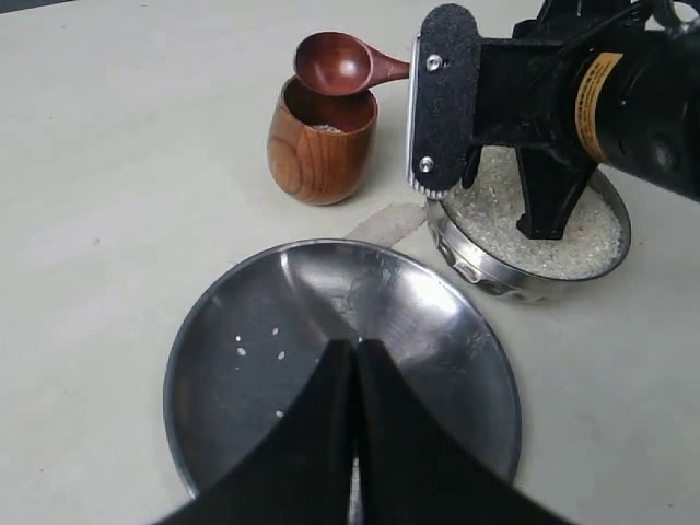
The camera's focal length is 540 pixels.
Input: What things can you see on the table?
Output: There is a wooden cup, a wooden spoon, a large dark metal bowl and a smaller metal bowl of white grains, with a black robot gripper over them.
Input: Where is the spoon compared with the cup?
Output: The bowl of the spoon is just above the opening of the cup.
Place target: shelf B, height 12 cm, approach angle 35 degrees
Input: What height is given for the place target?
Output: 12 cm
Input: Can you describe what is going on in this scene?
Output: A black robot arm is reaching over a pale tabletop, with a reddish-brown spoon beside its gripper. Near it are a small wooden vessel and a round metal container of white, rice-like grains. A wide, shiny dark bowl sits closer to the camera with a few pale specks in it.
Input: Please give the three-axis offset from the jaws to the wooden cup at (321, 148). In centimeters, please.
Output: 1.9 to the left, 0.5 up, 24.2 forward
